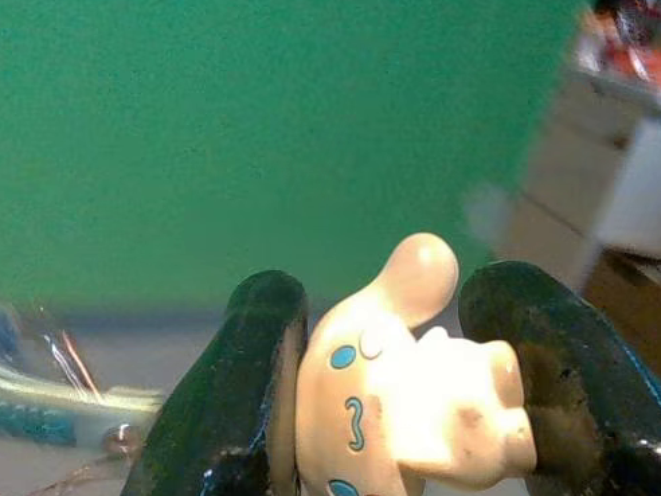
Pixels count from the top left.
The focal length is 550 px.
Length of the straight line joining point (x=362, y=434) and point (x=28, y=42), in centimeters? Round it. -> 30
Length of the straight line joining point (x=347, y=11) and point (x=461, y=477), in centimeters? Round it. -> 31
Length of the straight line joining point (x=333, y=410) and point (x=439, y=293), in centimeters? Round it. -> 2
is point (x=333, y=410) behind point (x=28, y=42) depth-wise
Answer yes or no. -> no
